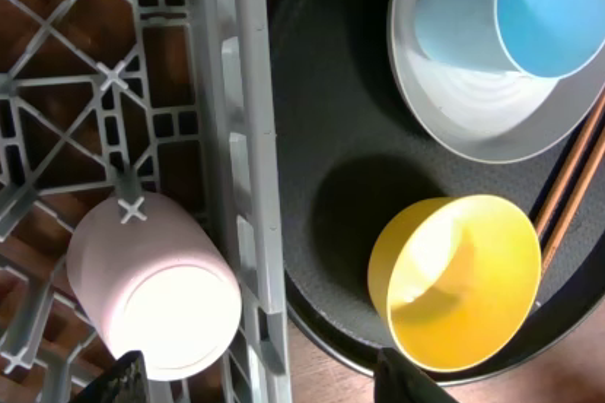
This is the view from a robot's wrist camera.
Relative to the camera, the round black tray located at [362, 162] sits at a depth of 315 millimetres.
Before approaching the light-blue cup, the arm must first move 144 millimetres to the right and 55 millimetres up.
Counting only the direction the gripper points, the light-blue cup is ahead of the jaw tips by 217 millimetres.
In the gripper's forward direction, the gap from the tips to the yellow bowl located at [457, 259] measures 230 millimetres.
The side of the gripper that the round black tray is on is the right.
The left/right gap between the gripper fingers and the yellow bowl measures 144 millimetres to the right.
